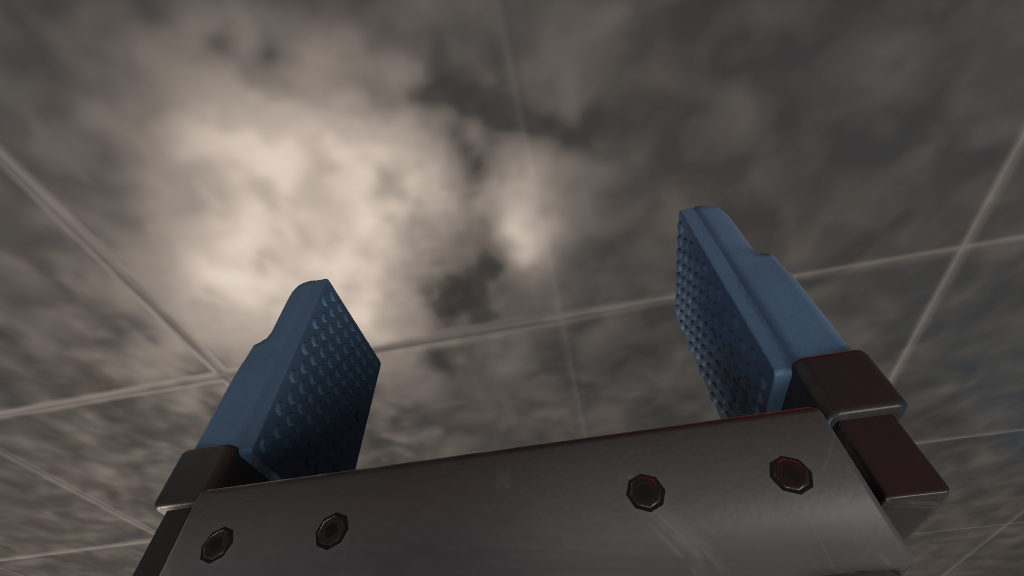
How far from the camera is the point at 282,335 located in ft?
0.355

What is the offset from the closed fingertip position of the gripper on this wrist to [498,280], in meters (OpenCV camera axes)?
(-0.010, -0.008, 0.208)

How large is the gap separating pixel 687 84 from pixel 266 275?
306 millimetres

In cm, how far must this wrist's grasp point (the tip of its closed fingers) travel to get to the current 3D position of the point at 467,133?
16.4

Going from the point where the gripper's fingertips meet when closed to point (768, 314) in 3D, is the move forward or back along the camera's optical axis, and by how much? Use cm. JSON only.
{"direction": "back", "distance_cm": 4.9}

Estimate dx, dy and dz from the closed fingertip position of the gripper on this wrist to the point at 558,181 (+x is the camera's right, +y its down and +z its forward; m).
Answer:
(0.030, -0.070, 0.155)

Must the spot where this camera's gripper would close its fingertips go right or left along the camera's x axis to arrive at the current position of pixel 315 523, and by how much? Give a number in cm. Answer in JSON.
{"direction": "left", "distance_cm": 2.7}

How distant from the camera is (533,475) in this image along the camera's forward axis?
6.3 cm

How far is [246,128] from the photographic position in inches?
10.19

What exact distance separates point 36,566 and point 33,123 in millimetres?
806

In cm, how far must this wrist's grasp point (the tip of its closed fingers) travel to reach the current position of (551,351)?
27.0

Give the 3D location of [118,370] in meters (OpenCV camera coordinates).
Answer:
(-0.343, 0.072, 0.393)

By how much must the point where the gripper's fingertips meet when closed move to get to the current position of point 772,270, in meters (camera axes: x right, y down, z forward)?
(0.053, -0.006, -0.041)

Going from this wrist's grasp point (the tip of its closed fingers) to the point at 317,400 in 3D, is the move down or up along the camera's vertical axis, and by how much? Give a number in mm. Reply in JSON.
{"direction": "down", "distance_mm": 25}

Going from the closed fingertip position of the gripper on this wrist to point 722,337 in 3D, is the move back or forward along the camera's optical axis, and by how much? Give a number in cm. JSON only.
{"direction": "back", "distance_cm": 3.4}

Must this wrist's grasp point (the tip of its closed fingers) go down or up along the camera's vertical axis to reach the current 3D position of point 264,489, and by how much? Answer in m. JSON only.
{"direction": "down", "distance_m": 0.029}

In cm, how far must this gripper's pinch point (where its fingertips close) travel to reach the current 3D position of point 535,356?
27.3

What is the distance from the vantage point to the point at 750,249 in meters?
0.097

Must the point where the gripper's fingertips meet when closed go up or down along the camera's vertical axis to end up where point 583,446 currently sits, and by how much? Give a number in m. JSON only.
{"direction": "down", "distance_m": 0.020}

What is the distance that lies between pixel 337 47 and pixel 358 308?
0.615 ft
